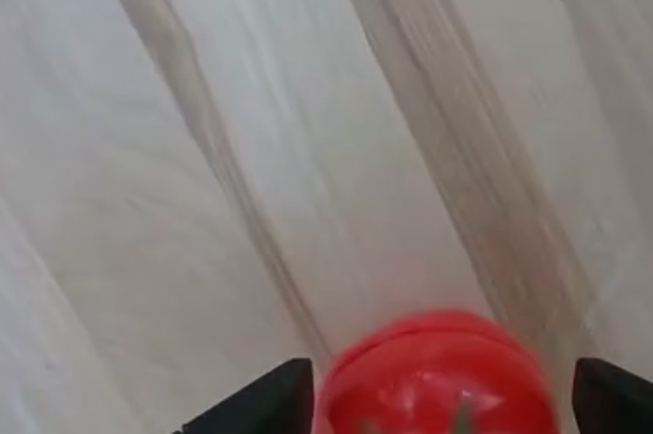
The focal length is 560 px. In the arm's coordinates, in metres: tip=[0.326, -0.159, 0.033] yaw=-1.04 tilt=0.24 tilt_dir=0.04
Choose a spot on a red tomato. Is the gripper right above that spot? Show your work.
Red tomato: pixel (433, 431)
Going straight down, the gripper lands at: (447, 385)
Gap right in the picture ≈ -0.003 m
Gap up in the picture ≈ -0.009 m
Picture right, in the arm's axes = (cos(yaw), sin(yaw)) = (cos(-1.04), sin(-1.04)) = (0.506, -0.862)
Picture up, in the arm's axes = (-sin(yaw), cos(yaw)) = (0.862, 0.506)
Move = gap right × picture right + gap up × picture up = -0.003 × (0.506, -0.862) + (-0.009) × (0.862, 0.506) = (-0.009, -0.002) m
New position = tip + move = (0.326, -0.159) + (-0.009, -0.002) = (0.317, -0.161) m
Length of the move = √((-0.009)² + (-0.002)²) = 0.009 m
Lined up (within 0.02 m)? 0.009 < 0.02, so yes
